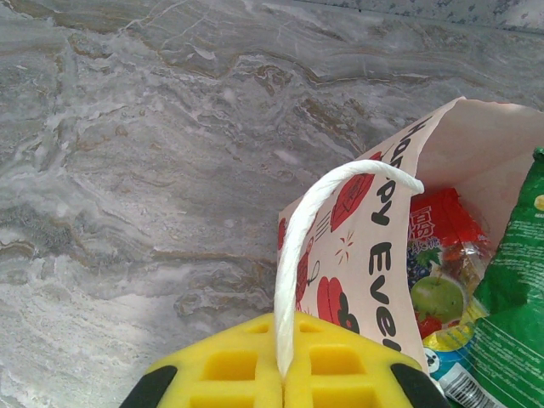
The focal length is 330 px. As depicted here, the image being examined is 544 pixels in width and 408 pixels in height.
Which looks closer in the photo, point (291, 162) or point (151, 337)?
point (151, 337)

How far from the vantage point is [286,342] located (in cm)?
6.7

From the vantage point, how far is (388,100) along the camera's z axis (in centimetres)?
49.3

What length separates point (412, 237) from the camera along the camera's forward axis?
273mm

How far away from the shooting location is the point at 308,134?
445 mm

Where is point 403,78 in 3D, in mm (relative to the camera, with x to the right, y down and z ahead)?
(197, -195, 513)

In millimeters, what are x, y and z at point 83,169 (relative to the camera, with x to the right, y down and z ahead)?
(-214, -39, 369)

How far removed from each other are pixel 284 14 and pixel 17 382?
54.8 cm

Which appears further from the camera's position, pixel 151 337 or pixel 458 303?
pixel 151 337

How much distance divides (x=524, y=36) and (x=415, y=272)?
61.4 cm

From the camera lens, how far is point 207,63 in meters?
0.444

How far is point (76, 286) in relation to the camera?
1.095ft

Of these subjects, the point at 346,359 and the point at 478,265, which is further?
the point at 478,265

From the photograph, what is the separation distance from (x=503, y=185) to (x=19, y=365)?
44.4 cm

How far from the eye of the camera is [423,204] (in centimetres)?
28.6

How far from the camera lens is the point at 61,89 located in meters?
0.389

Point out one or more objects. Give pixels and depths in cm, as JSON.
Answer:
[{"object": "bag", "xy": [374, 246], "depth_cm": 13.7}, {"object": "red packet", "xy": [438, 223], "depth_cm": 26.8}]

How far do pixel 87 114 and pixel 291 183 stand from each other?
0.255 m
